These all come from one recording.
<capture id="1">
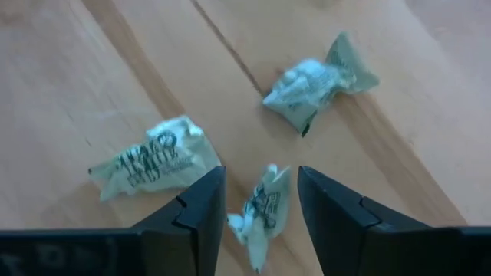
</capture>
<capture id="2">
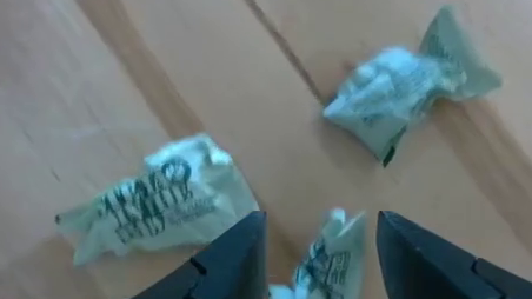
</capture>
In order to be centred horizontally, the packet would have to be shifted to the right.
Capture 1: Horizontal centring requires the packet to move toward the right.
